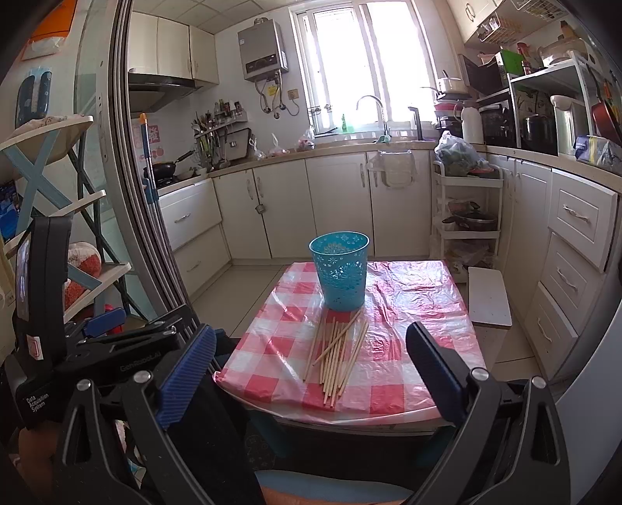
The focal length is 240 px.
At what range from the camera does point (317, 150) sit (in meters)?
1.327

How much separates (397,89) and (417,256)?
4.417 feet

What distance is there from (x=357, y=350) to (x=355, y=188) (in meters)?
1.125

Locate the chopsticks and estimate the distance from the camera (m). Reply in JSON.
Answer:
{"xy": [336, 357], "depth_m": 0.429}

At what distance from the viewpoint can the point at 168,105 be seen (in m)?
1.587

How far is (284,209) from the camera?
156.1 centimetres

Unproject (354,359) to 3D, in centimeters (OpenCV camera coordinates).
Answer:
(8.1, 18.8, 41.8)

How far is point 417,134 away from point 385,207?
0.760 metres

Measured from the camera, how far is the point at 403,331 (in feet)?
1.507

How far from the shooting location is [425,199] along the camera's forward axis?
4.154 feet

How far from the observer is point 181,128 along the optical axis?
1812mm

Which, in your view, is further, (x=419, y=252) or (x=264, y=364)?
(x=419, y=252)

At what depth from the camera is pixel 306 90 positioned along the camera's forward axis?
63.29 inches

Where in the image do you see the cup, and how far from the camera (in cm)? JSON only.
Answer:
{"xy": [341, 270], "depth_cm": 50.1}

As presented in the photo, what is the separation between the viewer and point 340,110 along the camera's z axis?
1.675 metres

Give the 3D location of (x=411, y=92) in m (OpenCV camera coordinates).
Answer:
(0.807, -1.345, 1.440)

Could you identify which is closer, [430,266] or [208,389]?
[208,389]

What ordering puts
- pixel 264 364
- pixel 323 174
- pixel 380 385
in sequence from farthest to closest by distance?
pixel 323 174 > pixel 264 364 > pixel 380 385

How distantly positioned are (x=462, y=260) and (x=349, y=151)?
35.48 inches
